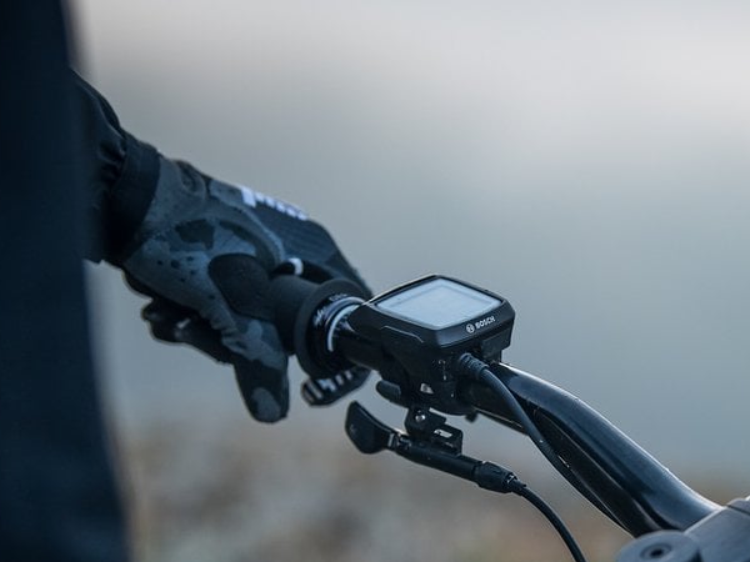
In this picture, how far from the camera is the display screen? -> Its depth is about 0.967m.
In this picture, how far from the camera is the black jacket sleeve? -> Its depth is about 1.023m.
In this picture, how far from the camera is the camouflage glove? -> Its depth is about 1.037m.
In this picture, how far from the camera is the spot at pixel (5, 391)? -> Its depth is about 0.703m.
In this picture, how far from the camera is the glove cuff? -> Its depth is about 1.026m.
